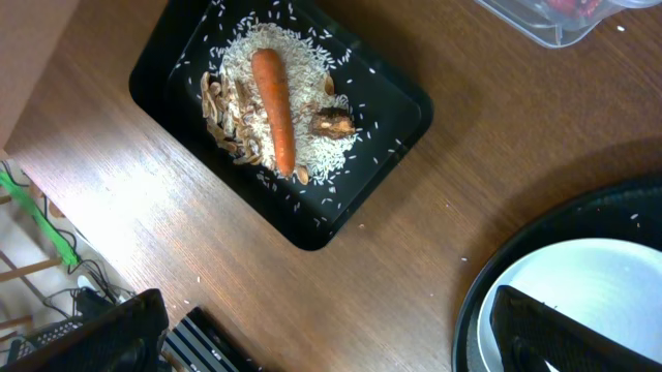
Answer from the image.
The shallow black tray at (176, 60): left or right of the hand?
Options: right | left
left
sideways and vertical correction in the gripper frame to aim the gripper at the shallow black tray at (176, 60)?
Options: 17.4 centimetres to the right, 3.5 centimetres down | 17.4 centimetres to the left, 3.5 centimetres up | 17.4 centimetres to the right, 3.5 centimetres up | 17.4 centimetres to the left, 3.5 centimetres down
17.4 centimetres to the left, 3.5 centimetres up
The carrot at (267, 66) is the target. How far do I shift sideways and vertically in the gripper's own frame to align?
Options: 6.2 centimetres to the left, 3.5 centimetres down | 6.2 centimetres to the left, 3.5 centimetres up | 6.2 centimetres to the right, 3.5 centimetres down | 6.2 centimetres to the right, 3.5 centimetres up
6.2 centimetres to the left, 3.5 centimetres up
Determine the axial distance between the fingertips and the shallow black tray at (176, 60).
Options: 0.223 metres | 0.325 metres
0.325 metres
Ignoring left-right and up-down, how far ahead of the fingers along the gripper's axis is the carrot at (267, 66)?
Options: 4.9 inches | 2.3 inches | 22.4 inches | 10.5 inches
10.5 inches
